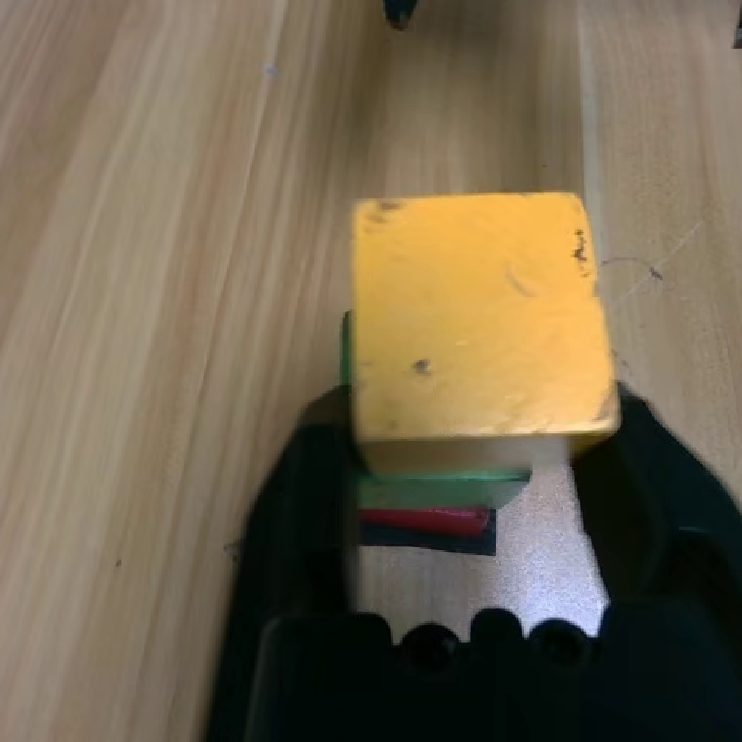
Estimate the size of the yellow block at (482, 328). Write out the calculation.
True size ≈ 4.8 cm
Edge pixels: (477, 195), (488, 468)
Size in the image = √((488 − 477)² + (468 − 195)²) = 273 px
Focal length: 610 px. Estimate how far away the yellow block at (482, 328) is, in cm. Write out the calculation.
Distance from the camera = focal length × true size / size in the image = 610 × 4.8 / 273 = 10.7 cm
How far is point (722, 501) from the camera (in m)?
0.09
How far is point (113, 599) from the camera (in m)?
0.19
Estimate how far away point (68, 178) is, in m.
0.24
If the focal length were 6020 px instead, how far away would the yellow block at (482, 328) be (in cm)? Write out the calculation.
Distance from the camera = focal length × true size / size in the image = 6020 × 4.8 / 273 = 105.8 cm
